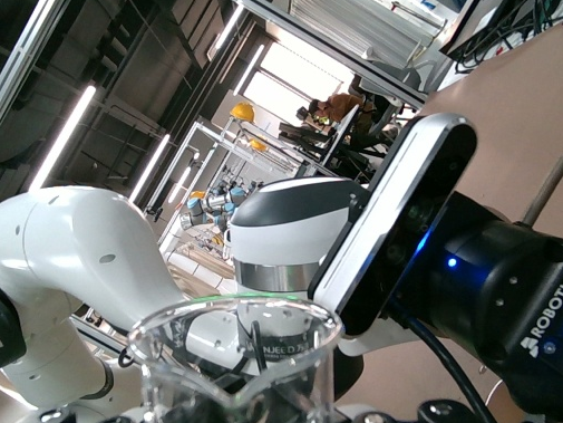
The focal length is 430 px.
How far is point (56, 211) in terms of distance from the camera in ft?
1.396

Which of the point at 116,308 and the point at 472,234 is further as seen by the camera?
the point at 116,308

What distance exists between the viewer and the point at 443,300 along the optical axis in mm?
205

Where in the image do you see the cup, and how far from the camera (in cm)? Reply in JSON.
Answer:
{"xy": [239, 397], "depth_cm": 9.8}

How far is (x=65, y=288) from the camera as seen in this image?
435mm

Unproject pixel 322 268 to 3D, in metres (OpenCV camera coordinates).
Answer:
(0.022, 0.030, 0.226)

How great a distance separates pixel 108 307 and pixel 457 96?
38.88 inches

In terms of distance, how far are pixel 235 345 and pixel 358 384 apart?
2.127 feet

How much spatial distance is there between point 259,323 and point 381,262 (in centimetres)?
7.2

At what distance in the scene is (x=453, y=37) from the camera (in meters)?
1.270

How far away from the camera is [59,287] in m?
0.442

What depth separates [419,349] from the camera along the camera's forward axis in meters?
0.593

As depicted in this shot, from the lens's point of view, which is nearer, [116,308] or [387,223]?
[387,223]

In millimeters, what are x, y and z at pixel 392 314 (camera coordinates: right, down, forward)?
(58, 53, 221)

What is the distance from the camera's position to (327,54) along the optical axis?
4.413 ft

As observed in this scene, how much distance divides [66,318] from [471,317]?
1.709ft

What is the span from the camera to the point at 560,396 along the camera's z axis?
17.4cm
